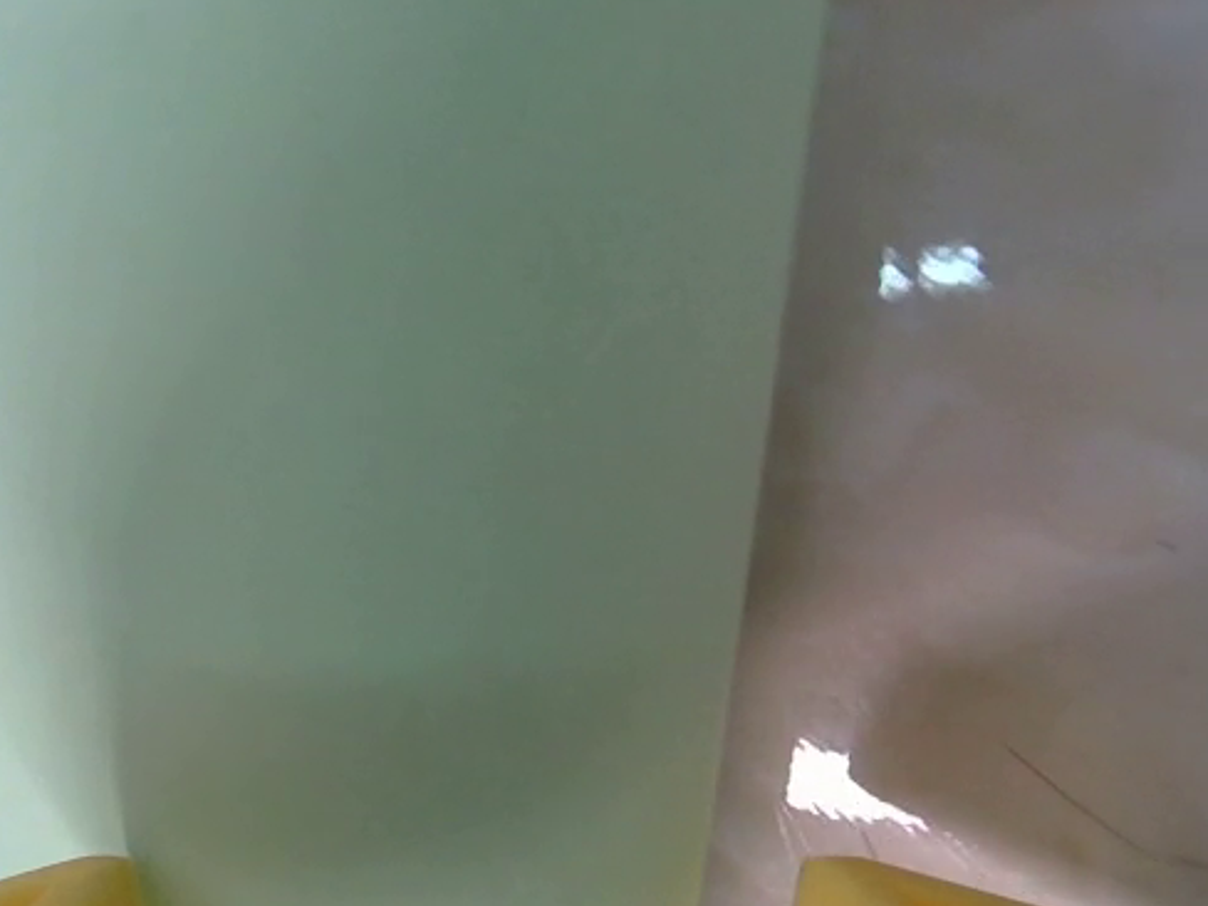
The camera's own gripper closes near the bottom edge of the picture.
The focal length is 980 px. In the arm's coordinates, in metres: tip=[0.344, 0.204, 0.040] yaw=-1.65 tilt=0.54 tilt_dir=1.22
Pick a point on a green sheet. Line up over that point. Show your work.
Green sheet: at (318, 278)
Where the gripper would land: (470, 903)
Gap right in the picture ≈ -0.009 m
Gap up in the picture ≈ 0.058 m
Picture right, in the arm's axes = (cos(yaw), sin(yaw)) = (cos(-1.65), sin(-1.65)) = (-0.079, -0.997)
Picture up, in the arm's axes = (-sin(yaw), cos(yaw)) = (0.997, -0.079)
Move = gap right · picture right + gap up · picture up = -0.009 · (-0.079, -0.997) + 0.058 · (0.997, -0.079) = (0.059, 0.004) m
Goal = tip + move = (0.344, 0.204) + (0.059, 0.004) = (0.403, 0.208) m
Length of the move = √(0.059² + 0.004²) = 0.059 m
Already lined up (within 0.02 m)? 0.059 ≥ 0.02, so no
